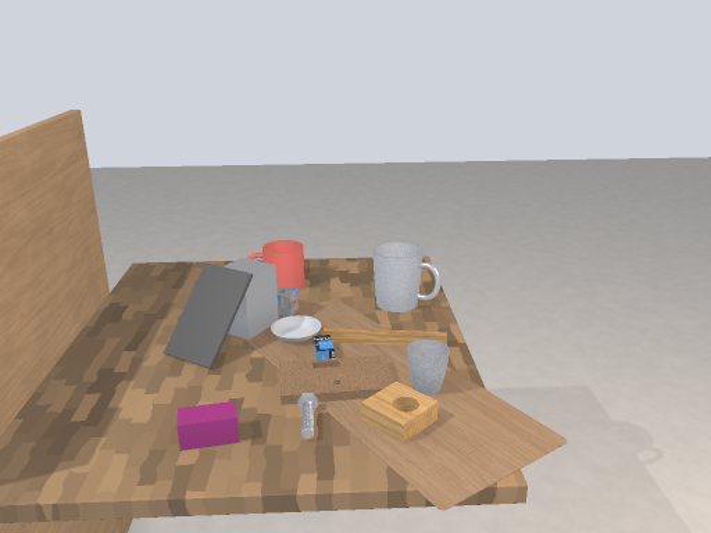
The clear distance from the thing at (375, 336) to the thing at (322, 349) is 1 cm.
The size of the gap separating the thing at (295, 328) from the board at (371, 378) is 7 cm.
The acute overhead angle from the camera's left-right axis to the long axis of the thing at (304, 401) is 86°.
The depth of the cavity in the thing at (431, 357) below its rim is 6 cm.
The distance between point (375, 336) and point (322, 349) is 10 cm.
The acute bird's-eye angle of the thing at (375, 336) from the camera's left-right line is 6°.
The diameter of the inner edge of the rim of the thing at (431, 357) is 6 cm.
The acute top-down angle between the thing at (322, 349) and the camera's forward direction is 10°.
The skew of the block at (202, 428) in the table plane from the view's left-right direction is 13°.
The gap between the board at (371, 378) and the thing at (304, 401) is 1 cm.
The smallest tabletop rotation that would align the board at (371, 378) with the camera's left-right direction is 7°.
